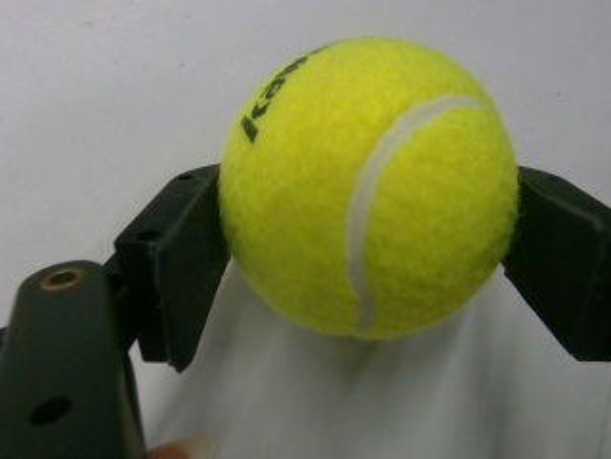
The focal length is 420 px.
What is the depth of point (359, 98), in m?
0.072
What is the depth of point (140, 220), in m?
0.078
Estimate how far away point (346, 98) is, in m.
0.072
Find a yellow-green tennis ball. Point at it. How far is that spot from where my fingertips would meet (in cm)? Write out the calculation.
Where the fingertips would meet: at (354, 211), depth ≈ 10.8 cm
Yellow-green tennis ball: at (367, 167), depth ≈ 6.9 cm
Forward = object depth − fingertip depth = 6.9 − 10.8 = -3.9 cm
Right of the fingertips ≈ 0.1 cm
Down from the fingertips ≈ -0.6 cm
Distance = √(forward² + right² + down²) = √((-3.9)² + 0.1² + (-0.6)²) = 3.9 cm
